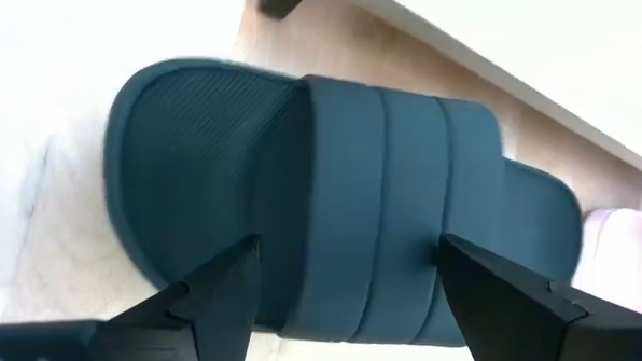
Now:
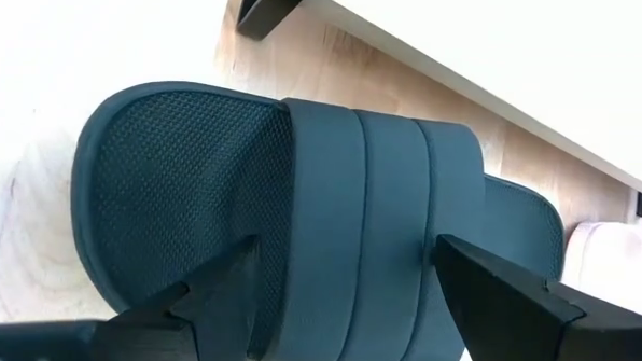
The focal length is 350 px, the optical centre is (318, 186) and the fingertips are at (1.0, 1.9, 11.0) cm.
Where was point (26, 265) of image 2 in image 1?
[58, 235]
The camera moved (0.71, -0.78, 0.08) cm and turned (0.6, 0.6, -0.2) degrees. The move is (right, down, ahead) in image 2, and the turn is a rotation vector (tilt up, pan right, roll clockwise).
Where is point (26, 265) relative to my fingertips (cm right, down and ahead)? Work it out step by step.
Match in image 1: (58, 235)
Lens distortion: small
With the camera's turn undone = (58, 235) rotated by (-0.6, -0.6, 0.2) degrees = (52, 238)
Shift in y = 238 - 265 = -27 px
Pixels from centre = 238 - 186 = 52 px
Depth = (focal length · move down - pixels from centre · move ahead) / shift = (350 · (-0.78) - 52 · 0.08) / (-27) = (-273 - 4.16) / (-27) = -277.16 / (-27) = 10.3 cm
Right of the camera = (x - centre x) · depth / focal length = (26 - 318) · 10.3 / 350 = -8.6 cm
Down from the camera = (y - centre y) · depth / focal length = (265 - 186) · 10.3 / 350 = 2.3 cm
From the fingertips = (right, down, depth) - fingertips = (-8.6, 2.3, 10.3) - (1.0, 1.9, 11.0) = (-9.6, 0.4, -0.7) cm
Between the fingers? no
